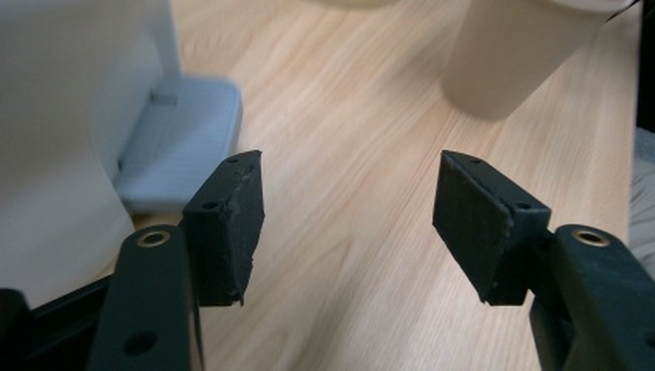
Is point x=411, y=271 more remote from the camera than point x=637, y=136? No
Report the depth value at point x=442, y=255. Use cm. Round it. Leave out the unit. 16
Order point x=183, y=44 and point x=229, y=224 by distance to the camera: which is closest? point x=229, y=224
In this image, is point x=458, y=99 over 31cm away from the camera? No
